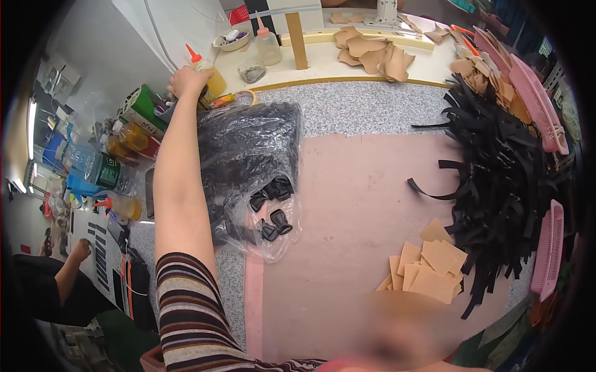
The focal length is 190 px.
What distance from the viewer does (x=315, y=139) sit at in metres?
0.388

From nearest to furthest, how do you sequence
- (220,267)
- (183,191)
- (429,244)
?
(183,191)
(429,244)
(220,267)

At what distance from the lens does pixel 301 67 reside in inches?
16.58

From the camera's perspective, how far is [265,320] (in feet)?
1.001

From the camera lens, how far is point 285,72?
445 millimetres

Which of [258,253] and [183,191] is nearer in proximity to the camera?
[183,191]

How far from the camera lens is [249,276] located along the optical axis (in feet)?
1.094

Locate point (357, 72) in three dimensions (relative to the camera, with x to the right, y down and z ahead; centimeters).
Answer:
(16.0, -30.2, 40.8)

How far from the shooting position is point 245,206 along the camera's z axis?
362 millimetres

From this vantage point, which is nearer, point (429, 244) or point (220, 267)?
point (429, 244)

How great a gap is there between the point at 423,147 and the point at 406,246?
22.1 cm

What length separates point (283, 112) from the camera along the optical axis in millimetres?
364

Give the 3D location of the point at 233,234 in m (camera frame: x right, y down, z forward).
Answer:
(-0.118, 0.085, 0.338)

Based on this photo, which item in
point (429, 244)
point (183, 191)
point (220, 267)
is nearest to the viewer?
point (183, 191)

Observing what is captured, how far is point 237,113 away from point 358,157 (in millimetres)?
269

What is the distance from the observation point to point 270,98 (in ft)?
1.442

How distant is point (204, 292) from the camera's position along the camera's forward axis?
0.162m

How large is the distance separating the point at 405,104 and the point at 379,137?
0.460 ft

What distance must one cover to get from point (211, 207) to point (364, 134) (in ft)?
1.136

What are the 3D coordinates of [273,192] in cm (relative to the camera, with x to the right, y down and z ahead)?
(-4.3, 0.7, 35.7)

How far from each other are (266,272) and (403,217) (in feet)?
0.932

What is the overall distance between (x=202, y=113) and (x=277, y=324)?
485 mm
